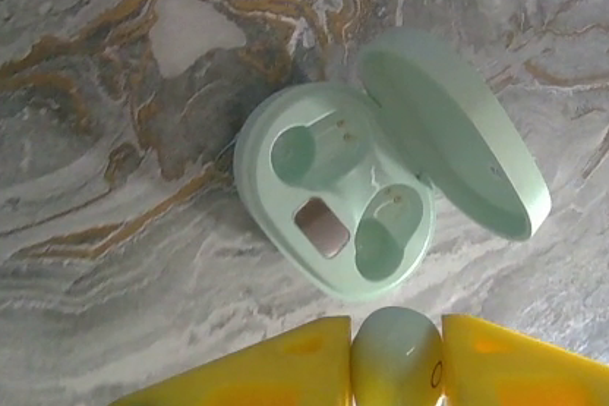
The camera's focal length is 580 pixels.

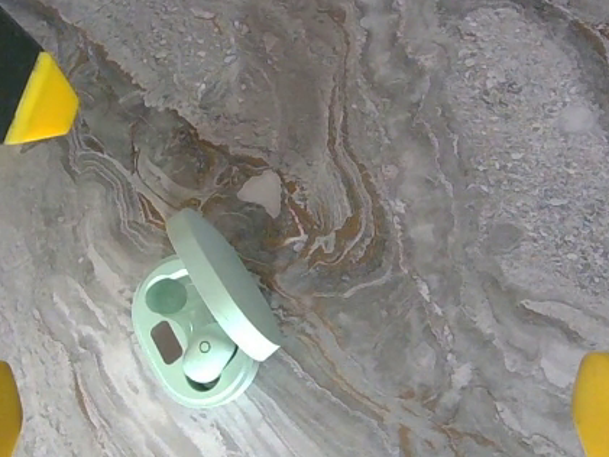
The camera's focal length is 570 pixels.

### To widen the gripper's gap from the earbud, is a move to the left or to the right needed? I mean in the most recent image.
right

